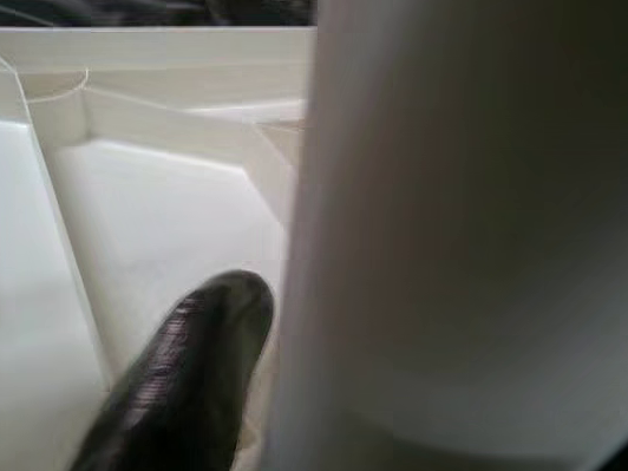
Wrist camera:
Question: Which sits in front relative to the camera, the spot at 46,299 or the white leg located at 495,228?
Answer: the white leg located at 495,228

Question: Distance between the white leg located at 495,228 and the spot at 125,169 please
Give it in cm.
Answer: approximately 21.1 centimetres

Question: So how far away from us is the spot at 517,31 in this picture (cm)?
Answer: approximately 5.1 centimetres

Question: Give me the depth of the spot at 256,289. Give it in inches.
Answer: approximately 3.5 inches

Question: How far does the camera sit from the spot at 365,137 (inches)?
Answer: approximately 2.7 inches

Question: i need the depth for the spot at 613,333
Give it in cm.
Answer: approximately 6.0 centimetres

